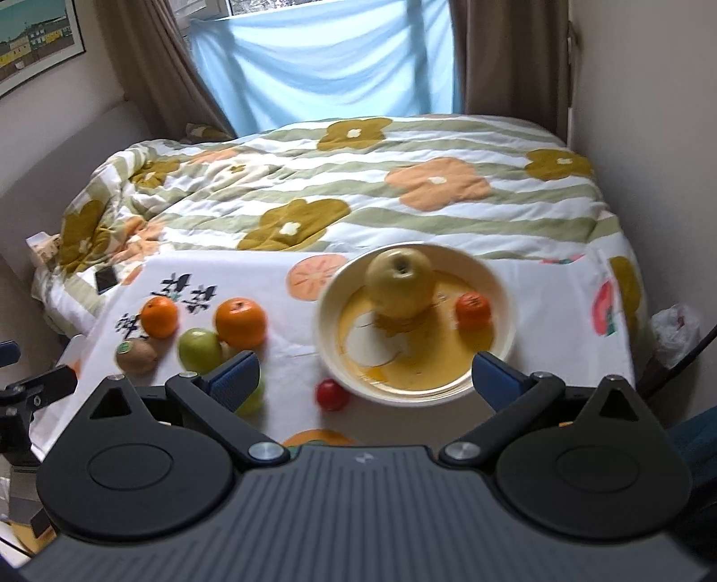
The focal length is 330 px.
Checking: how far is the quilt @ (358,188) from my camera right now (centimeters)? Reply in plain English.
That's 90 cm.
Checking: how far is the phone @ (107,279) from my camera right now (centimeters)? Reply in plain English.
That's 82 cm.
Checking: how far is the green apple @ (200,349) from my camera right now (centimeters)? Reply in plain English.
That's 31 cm.
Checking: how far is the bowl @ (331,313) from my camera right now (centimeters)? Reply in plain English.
That's 35 cm.
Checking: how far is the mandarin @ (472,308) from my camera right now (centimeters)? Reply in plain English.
That's 31 cm.
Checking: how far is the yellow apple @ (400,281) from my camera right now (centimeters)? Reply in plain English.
That's 31 cm.
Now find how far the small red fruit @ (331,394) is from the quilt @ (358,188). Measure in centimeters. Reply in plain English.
71 cm or so.
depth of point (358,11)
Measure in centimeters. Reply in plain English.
Around 116 cm.
